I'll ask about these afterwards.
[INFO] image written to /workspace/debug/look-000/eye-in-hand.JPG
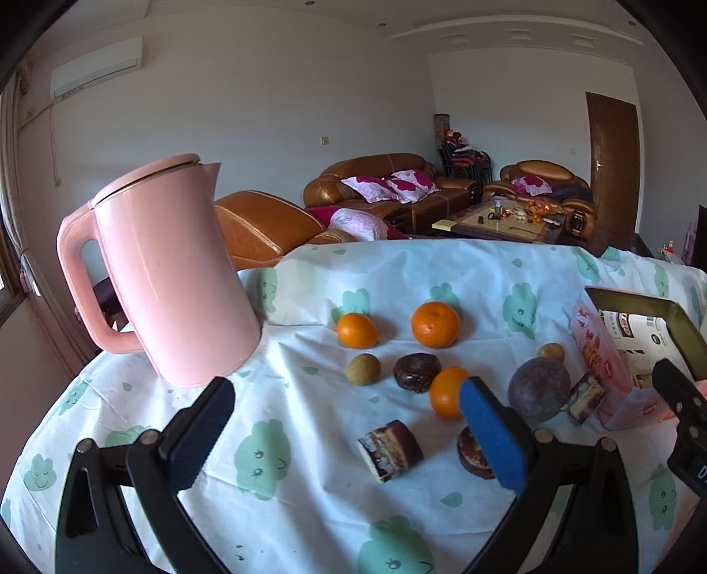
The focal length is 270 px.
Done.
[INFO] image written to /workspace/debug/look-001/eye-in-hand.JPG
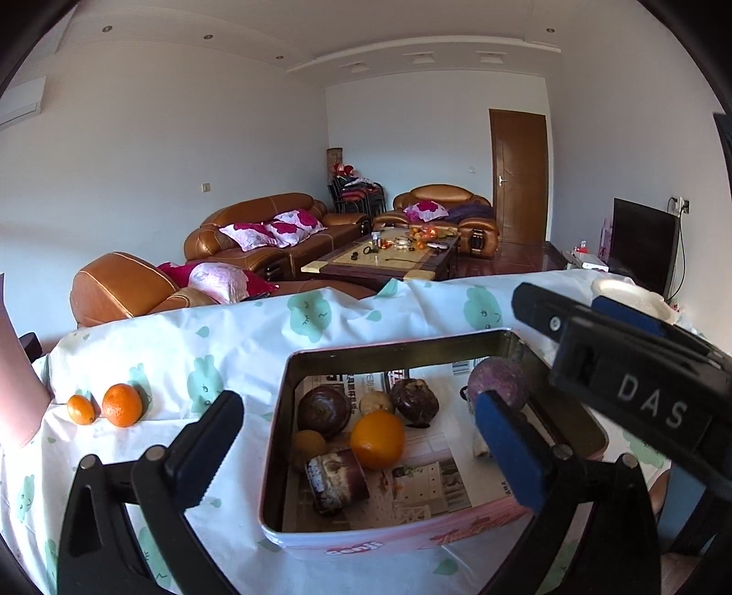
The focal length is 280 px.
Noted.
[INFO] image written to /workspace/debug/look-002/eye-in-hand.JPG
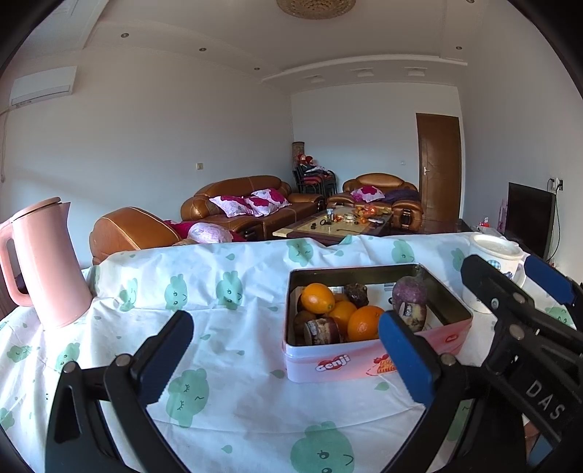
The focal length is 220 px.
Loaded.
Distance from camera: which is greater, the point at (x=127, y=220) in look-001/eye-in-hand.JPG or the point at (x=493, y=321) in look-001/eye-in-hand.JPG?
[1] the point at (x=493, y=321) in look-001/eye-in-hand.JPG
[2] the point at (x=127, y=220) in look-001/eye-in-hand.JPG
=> 2
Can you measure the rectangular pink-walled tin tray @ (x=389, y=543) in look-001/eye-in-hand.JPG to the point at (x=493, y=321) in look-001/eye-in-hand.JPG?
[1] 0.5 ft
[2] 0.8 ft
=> 2
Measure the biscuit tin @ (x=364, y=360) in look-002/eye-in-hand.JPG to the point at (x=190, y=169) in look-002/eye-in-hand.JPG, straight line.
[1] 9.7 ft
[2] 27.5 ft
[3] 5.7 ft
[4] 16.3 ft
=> 1
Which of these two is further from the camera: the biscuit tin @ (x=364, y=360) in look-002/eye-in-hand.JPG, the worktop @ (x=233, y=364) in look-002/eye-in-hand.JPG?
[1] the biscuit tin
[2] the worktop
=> 2
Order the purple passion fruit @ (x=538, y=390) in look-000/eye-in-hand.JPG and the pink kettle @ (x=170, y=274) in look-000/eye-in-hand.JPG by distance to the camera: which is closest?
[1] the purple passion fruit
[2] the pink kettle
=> 1
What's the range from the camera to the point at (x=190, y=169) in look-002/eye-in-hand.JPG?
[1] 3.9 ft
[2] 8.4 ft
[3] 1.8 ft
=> 2
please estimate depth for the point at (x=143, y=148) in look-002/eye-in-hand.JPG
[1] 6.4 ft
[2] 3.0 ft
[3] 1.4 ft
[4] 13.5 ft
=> 1
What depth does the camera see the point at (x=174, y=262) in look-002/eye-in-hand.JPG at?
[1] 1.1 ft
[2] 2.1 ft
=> 1
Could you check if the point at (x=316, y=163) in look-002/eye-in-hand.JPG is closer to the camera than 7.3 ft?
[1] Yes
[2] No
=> 2
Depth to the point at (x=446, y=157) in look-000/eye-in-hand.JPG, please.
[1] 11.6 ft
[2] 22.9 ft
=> 1
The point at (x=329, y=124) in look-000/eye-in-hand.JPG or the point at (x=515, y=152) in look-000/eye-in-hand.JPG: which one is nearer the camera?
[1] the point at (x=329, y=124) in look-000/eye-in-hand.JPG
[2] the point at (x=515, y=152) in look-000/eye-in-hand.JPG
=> 1
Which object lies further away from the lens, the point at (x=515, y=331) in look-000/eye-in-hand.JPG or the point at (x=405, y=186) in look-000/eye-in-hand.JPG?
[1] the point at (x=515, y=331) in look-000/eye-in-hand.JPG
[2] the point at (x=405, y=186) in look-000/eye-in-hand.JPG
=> 2
